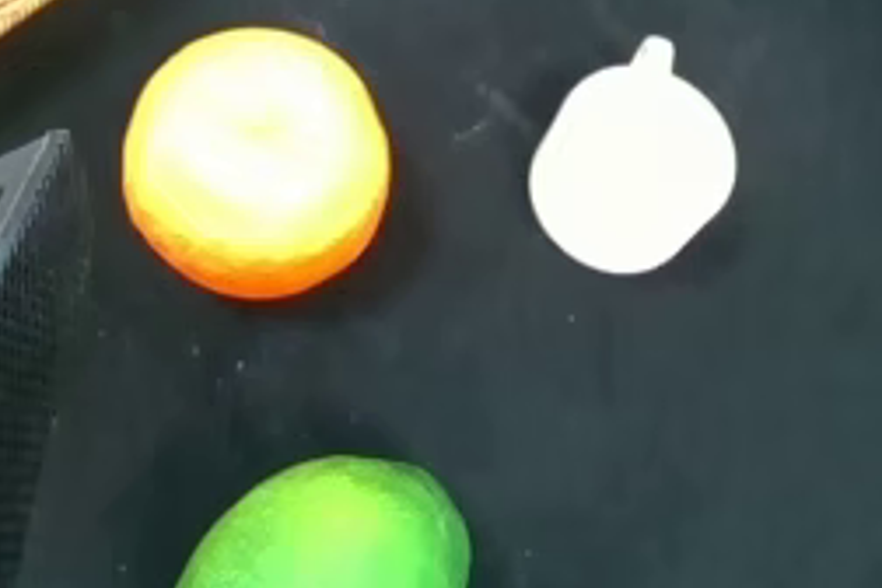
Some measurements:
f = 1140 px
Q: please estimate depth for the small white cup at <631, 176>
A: 33 centimeters, roughly.
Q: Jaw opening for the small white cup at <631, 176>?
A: Something like 6 centimeters.
